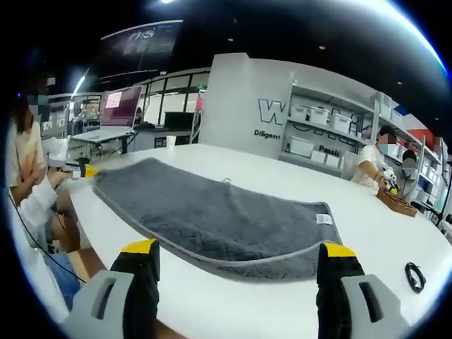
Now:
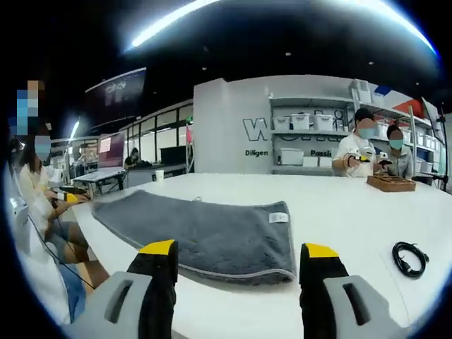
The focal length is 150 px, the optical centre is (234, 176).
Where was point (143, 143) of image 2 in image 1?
[149, 104]
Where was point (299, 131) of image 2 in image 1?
[315, 124]
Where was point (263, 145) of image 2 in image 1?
[274, 128]
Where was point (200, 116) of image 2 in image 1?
[215, 86]
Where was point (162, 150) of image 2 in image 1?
[166, 113]
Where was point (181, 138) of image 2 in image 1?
[190, 105]
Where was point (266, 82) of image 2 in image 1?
[292, 69]
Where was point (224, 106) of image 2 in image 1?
[243, 81]
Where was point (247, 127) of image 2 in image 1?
[261, 107]
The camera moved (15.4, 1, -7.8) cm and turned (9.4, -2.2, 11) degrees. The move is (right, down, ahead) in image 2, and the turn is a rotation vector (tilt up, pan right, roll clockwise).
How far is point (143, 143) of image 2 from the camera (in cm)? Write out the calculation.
Same point in image 1: (149, 104)
Lens distortion: too large to triangulate
Depth by eye ≈ 470.9 cm
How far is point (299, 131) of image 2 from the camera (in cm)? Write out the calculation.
Same point in image 1: (315, 124)
Lens distortion: too large to triangulate
Depth by eye ≈ 200.7 cm
